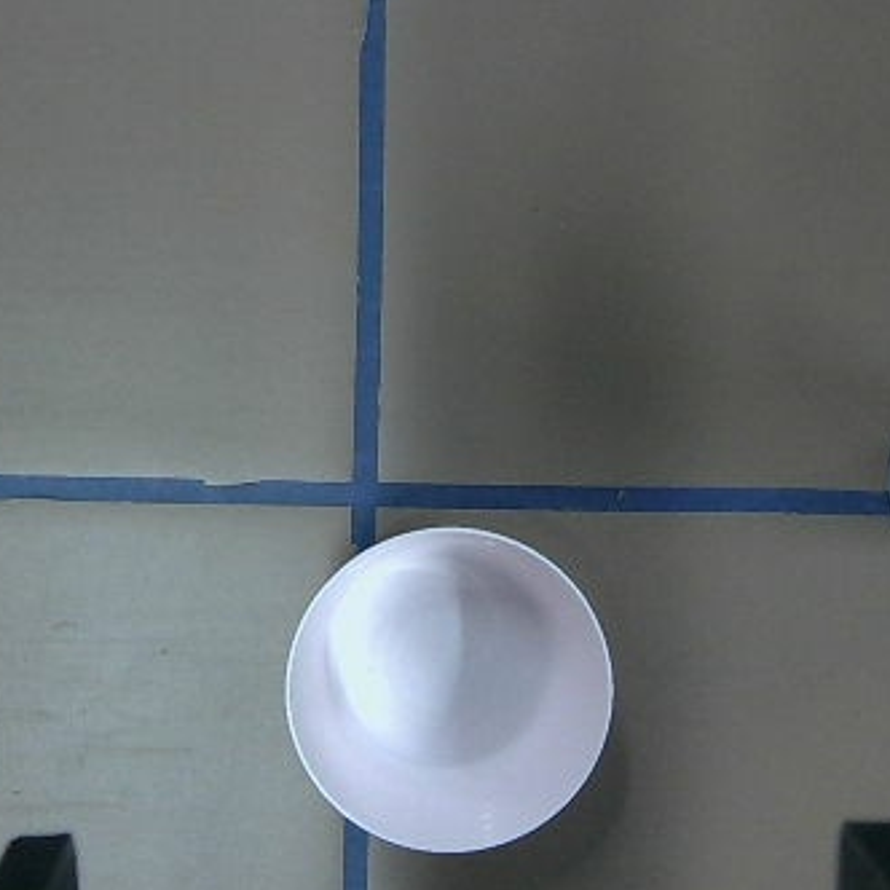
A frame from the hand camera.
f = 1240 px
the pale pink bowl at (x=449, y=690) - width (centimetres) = 11.8
